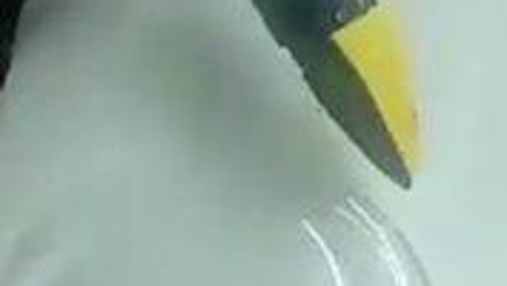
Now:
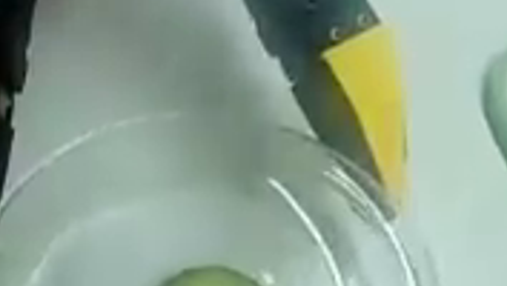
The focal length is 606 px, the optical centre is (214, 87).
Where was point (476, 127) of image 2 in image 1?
out of view
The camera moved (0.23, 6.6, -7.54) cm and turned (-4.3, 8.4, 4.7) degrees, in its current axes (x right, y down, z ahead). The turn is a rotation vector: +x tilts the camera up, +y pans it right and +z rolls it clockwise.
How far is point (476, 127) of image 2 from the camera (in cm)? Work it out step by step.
Same point in image 1: out of view, so can't triangulate
Depth ≈ 19.5 cm
